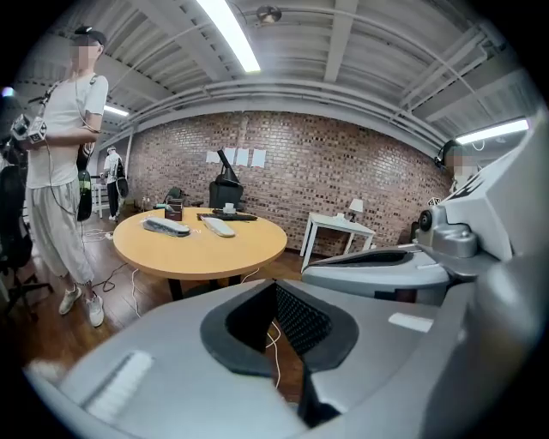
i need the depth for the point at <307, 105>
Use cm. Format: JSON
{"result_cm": 170.4}
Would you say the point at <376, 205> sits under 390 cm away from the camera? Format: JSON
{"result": true}
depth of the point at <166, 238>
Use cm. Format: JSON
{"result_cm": 44.6}
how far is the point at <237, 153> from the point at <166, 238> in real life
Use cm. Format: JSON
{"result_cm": 201.3}
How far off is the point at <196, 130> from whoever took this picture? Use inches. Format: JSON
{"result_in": 82.0}
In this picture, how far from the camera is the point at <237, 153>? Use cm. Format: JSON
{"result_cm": 204.3}
